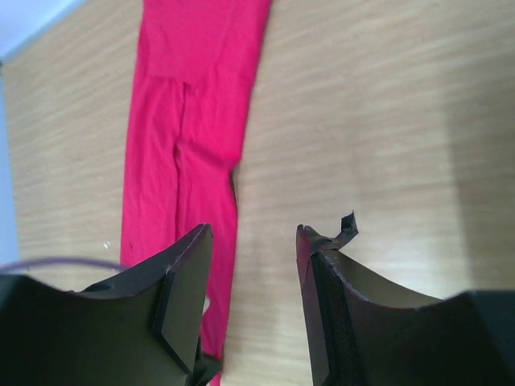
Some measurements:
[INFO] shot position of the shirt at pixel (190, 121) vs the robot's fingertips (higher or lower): higher
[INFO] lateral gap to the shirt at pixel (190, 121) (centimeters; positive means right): -9.2
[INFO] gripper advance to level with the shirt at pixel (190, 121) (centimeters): 26.8
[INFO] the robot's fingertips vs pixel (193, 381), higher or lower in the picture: higher
